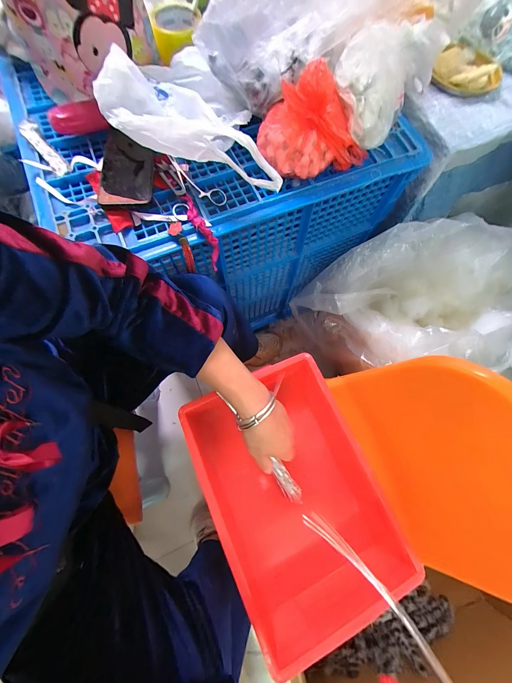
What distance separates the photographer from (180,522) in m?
0.72

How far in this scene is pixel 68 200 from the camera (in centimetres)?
40.1

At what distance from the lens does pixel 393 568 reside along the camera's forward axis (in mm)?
400

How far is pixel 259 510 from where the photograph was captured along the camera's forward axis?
44.5 cm

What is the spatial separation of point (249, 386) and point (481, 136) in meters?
0.61

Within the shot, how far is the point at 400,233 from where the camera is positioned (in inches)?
19.34

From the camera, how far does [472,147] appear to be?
0.46 meters

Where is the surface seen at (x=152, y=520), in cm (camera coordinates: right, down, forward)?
(-28.8, 49.7, 71.0)

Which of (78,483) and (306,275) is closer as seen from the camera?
(78,483)

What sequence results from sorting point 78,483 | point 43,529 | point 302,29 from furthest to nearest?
point 302,29, point 78,483, point 43,529

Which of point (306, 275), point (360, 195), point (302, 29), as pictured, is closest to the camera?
point (302, 29)

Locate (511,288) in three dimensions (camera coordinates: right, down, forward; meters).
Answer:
(0.599, -0.124, 0.598)

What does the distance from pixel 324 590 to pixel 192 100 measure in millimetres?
777

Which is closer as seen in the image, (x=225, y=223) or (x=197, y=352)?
(x=197, y=352)

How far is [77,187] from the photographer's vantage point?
416 millimetres

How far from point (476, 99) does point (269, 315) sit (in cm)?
64.3

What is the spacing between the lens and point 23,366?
0.24m

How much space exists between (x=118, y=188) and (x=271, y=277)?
0.37 metres

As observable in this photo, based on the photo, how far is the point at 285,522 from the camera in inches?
17.56

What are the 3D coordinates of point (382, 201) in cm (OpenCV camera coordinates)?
(26.0, -28.6, 52.3)

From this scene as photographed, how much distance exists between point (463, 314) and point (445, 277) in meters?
0.15

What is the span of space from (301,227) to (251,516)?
20.94 inches
